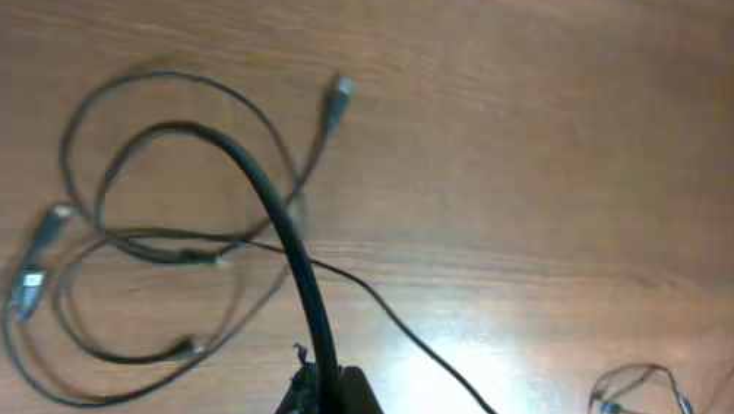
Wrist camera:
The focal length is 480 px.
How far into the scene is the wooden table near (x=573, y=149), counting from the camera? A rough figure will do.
approximately 51 cm
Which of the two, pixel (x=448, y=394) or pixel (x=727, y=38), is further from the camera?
pixel (x=727, y=38)
